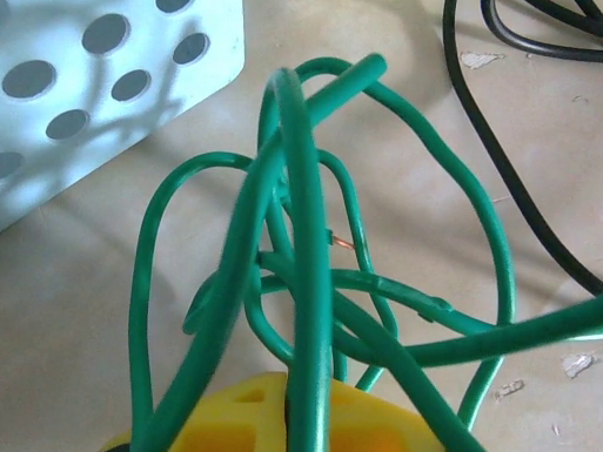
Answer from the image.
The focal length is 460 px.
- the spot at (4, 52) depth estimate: 6.7 cm
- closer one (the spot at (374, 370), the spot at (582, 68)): The spot at (374, 370)
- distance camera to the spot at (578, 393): 10.0 cm
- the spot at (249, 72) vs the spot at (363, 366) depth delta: 2.3 cm
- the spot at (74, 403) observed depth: 9.5 cm
